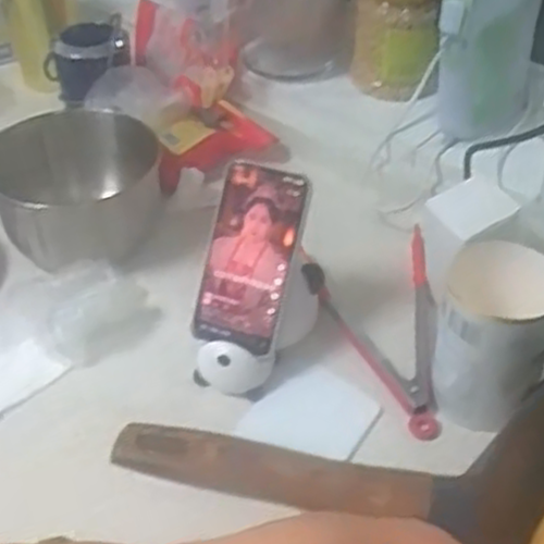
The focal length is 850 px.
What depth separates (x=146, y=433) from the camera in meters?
0.479

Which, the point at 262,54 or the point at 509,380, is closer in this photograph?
the point at 509,380

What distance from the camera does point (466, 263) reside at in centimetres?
65.2

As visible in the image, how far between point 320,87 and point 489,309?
1.567 ft

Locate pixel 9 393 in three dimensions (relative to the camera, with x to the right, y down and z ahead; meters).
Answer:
(-0.228, 0.105, 0.753)

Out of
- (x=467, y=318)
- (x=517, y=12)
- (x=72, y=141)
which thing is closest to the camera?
(x=467, y=318)

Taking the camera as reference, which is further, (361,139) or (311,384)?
(361,139)

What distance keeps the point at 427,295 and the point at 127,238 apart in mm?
307

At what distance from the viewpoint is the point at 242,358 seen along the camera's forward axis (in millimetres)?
727

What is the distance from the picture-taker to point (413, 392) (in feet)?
2.352

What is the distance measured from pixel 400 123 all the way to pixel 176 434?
22.46 inches

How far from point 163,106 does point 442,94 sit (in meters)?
0.312

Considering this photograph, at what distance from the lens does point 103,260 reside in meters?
0.849

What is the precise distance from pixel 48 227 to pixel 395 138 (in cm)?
38.7

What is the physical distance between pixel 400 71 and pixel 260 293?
382mm

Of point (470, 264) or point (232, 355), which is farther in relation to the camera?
point (232, 355)

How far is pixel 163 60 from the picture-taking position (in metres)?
1.093

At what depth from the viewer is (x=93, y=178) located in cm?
91.7

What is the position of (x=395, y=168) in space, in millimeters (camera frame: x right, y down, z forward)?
(136, -114, 928)

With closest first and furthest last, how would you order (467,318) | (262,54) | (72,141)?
(467,318)
(72,141)
(262,54)

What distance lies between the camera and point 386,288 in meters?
0.838

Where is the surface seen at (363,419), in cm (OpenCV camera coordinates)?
(7.7, 12.4, 71.1)

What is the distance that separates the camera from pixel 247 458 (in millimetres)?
472
